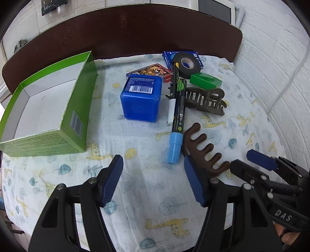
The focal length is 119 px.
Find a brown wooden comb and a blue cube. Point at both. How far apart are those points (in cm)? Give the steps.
Brown wooden comb: at (203, 151), depth ≈ 15.6 cm
Blue cube: at (141, 97), depth ≈ 14.4 cm
Difference in the image plane ≈ 11.1 cm
Depth difference = 15.6 - 14.4 = 1.2 cm
Straight-line distance = √(difference in the image plane² + depth difference²) = √(11.1² + 1.2²) = 11.2 cm
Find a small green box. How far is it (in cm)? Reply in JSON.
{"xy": [205, 79], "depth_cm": 21.2}
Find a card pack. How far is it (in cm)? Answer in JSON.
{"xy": [153, 70], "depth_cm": 23.7}
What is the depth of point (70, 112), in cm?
11.8
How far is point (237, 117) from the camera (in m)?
0.209
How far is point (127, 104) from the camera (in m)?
0.155
